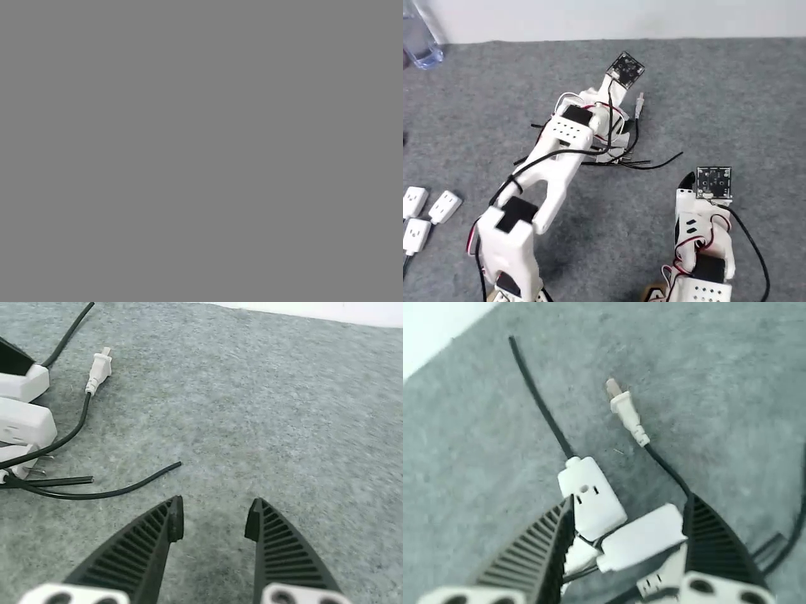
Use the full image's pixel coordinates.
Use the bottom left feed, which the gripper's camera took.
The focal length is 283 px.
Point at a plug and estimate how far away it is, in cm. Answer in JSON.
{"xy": [100, 365], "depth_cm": 26.1}
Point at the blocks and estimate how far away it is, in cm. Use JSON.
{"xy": [26, 421], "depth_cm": 19.7}
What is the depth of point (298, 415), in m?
0.271
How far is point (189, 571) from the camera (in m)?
0.177
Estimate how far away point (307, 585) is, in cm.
8.1
